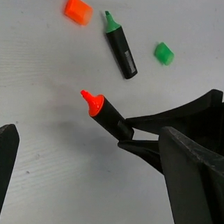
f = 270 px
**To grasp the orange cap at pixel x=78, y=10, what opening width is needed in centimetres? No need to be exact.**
Roughly 4 centimeters

